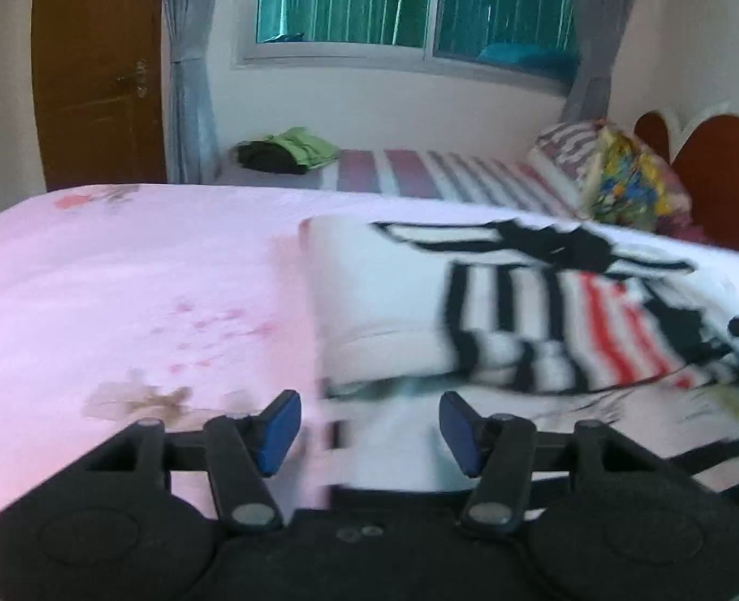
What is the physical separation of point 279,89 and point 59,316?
155.9cm

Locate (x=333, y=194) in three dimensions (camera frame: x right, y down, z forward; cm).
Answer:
(-4.1, -12.0, 44.5)

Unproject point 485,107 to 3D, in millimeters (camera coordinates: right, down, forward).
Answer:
(514, -864, 1594)

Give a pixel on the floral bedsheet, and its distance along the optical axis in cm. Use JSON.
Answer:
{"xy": [114, 287], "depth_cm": 26.3}

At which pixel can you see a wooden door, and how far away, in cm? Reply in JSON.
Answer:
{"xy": [98, 60], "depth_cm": 124.2}

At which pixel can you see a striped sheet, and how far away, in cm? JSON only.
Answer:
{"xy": [438, 174], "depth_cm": 142.4}

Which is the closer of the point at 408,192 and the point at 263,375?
the point at 263,375

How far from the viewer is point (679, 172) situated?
4.228ft

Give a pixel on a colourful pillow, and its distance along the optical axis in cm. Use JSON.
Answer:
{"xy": [627, 185], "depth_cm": 114.9}

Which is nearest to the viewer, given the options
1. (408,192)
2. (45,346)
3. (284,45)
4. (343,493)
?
(343,493)

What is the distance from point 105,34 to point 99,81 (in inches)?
8.80

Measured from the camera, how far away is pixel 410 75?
1516 mm

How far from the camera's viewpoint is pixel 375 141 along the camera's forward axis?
1654 mm

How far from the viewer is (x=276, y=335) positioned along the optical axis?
0.781 feet

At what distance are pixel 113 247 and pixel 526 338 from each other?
35.0 cm

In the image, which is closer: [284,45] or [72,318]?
[72,318]

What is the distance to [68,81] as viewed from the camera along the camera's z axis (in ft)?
4.13

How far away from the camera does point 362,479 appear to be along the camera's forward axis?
0.17 metres

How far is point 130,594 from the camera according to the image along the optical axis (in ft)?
0.12

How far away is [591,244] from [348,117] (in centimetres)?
143.9

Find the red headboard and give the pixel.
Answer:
[719,174]

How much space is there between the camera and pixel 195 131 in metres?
1.40
